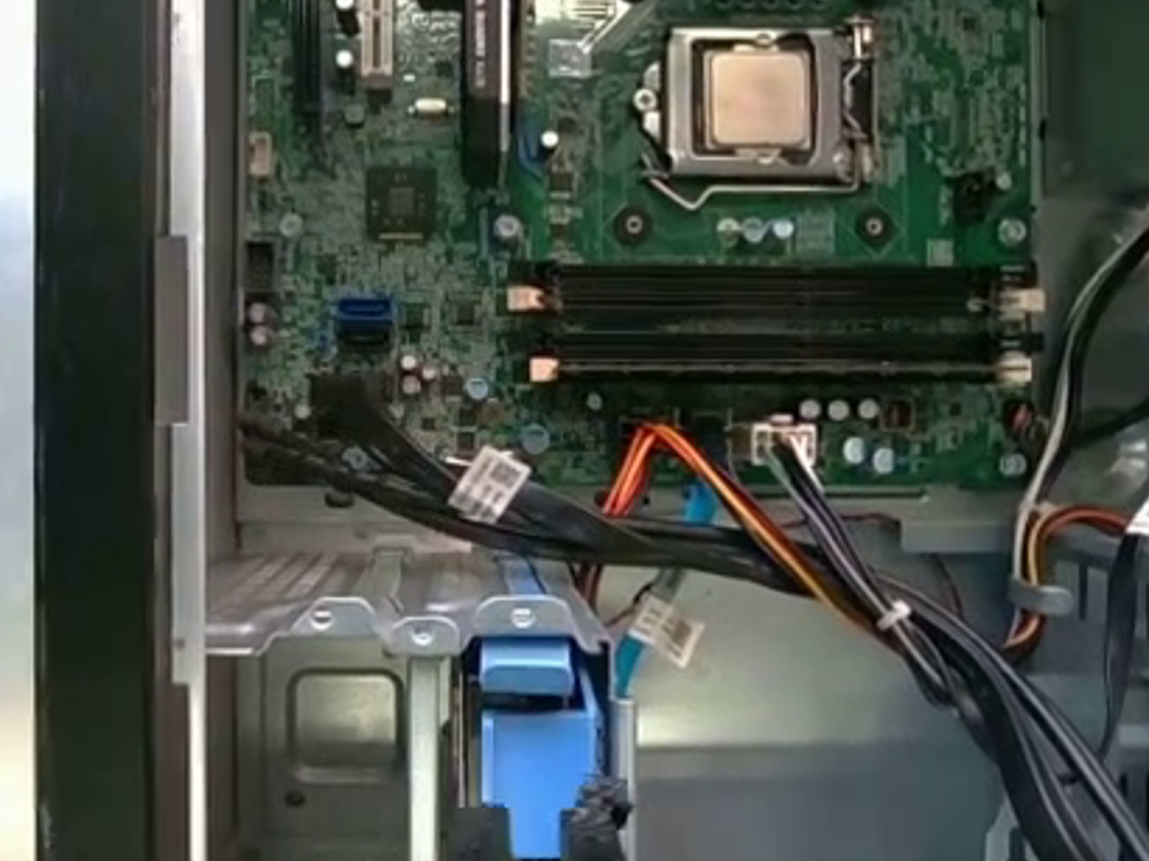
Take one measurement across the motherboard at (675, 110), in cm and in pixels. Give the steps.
Physical size ≈ 24.3 cm
Edges: (248, 110), (1029, 110)
Size in the image = 1029 − 248 = 781 px
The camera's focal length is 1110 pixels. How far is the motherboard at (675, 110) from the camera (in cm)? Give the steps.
Depth = focal length × physical size / size in the image = 1110 × 24.3 / 781 = 34.5 cm
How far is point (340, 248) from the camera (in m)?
0.338
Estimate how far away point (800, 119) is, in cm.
33.8
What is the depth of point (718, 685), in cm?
35.9
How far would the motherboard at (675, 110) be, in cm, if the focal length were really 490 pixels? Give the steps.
Depth = focal length × physical size / size in the image = 490 × 24.3 / 781 = 15.2 cm
